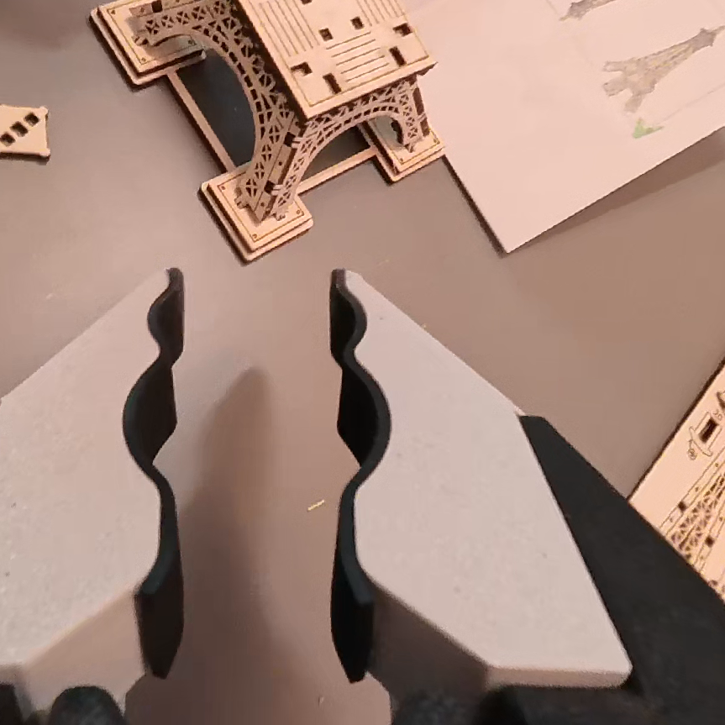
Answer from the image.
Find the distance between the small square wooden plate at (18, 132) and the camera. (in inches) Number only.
6.4
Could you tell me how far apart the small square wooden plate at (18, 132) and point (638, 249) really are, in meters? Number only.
0.213
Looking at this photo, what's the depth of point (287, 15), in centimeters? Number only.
16.6
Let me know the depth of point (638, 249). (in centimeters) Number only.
26.3
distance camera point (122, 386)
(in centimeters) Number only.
9.3
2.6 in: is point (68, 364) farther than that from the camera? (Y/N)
Y
